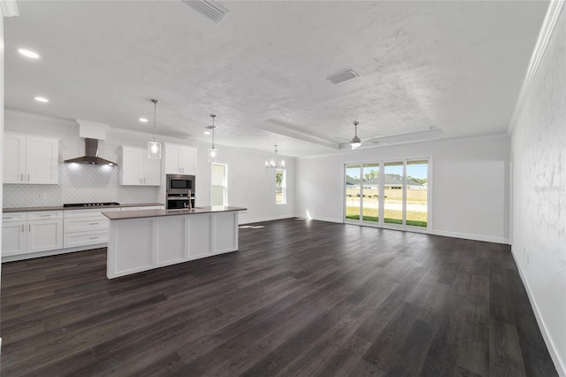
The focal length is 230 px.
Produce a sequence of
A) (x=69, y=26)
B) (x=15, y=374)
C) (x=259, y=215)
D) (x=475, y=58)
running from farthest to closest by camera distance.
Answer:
(x=259, y=215) → (x=475, y=58) → (x=69, y=26) → (x=15, y=374)

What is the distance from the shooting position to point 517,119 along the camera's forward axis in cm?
444

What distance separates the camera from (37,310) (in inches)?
103

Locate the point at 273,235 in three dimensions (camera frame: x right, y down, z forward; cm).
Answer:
(-26, 135, 666)

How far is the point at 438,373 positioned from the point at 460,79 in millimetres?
3366

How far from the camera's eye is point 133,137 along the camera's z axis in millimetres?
6066

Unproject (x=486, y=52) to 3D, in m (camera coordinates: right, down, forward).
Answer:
(2.18, -1.45, 2.49)

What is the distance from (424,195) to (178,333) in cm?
750

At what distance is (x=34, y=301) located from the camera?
2.81 m

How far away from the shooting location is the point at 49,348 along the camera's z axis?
2014 millimetres

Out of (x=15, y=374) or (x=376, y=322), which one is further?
(x=376, y=322)

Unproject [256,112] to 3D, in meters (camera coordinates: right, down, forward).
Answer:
(-0.51, -1.47, 4.53)

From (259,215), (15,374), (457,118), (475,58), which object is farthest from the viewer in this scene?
(259,215)

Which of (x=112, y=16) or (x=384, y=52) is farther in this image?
(x=384, y=52)

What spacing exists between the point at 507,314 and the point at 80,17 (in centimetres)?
522

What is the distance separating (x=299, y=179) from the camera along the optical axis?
10.8 metres

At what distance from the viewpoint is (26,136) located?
178 inches

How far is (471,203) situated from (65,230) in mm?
9648

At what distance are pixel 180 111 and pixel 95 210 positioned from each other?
292 cm

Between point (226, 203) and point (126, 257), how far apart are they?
470 centimetres

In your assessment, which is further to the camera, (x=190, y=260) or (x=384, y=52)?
(x=190, y=260)

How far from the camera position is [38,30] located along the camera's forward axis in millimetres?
2219

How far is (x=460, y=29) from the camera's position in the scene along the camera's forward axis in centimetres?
213
